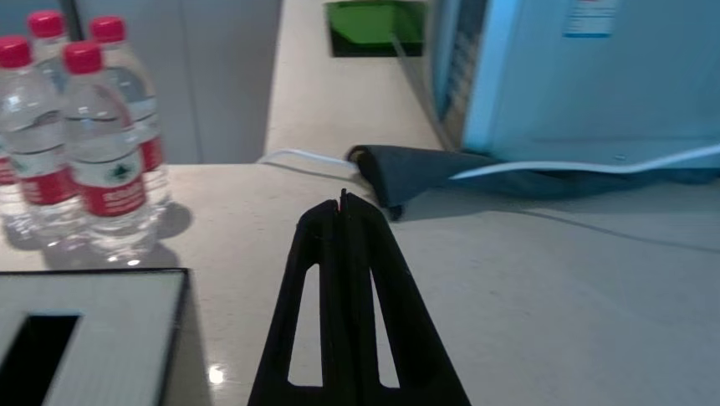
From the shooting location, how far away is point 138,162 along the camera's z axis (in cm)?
46.4

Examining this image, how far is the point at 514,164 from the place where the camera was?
0.58 meters

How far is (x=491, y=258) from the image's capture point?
53.4 centimetres

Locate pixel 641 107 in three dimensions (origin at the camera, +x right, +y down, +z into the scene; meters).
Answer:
(0.289, -0.097, 0.600)

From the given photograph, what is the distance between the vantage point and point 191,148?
1.73 meters

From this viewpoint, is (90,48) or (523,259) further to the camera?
(523,259)

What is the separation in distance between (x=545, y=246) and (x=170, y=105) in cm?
137.4

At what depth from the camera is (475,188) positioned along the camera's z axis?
613 mm

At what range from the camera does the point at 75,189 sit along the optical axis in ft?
1.59

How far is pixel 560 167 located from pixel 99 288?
0.46 metres

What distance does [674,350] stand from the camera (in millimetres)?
449

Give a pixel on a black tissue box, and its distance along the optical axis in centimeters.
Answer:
(2,385), 21.9 centimeters

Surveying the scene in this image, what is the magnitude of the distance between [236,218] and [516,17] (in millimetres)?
339

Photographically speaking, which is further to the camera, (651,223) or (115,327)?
(651,223)

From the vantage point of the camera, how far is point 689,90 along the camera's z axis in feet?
1.95

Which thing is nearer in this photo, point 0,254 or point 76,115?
point 76,115

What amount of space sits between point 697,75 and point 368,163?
1.113 ft

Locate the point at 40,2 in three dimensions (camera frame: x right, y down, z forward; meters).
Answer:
(-0.853, -0.538, 1.372)
